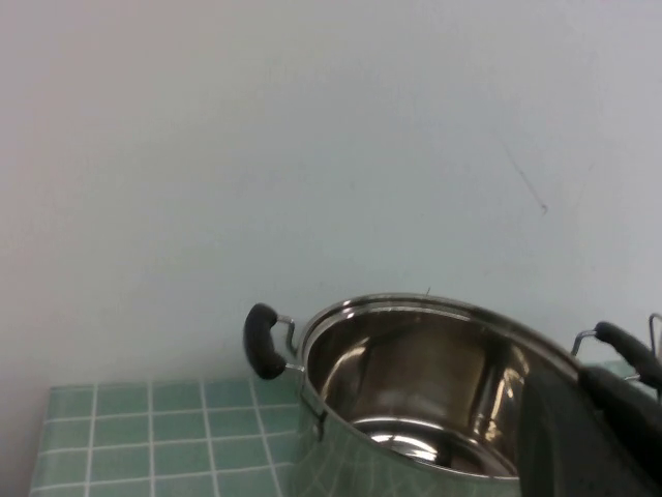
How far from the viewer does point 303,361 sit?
44.6 centimetres

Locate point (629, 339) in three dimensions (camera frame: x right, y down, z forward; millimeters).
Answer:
(242, 66, 505)

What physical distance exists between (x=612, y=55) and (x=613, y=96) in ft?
0.129

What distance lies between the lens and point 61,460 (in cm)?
50.0

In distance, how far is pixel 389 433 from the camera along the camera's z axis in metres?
0.578

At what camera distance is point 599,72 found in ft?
1.925

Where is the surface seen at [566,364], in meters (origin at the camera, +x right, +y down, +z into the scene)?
(0.199, 0.090, 0.522)

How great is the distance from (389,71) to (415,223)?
148mm

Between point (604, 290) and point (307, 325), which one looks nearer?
point (307, 325)

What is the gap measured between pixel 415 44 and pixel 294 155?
0.460ft

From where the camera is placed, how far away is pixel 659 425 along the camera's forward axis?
3.46 inches

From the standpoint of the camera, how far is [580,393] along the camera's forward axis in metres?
0.098

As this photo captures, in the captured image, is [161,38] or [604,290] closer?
[161,38]

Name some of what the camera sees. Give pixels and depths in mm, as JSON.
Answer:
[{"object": "pot", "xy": [414, 373], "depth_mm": 587}]

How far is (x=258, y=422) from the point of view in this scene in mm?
571

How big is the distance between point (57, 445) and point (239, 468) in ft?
0.489

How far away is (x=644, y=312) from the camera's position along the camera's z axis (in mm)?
723
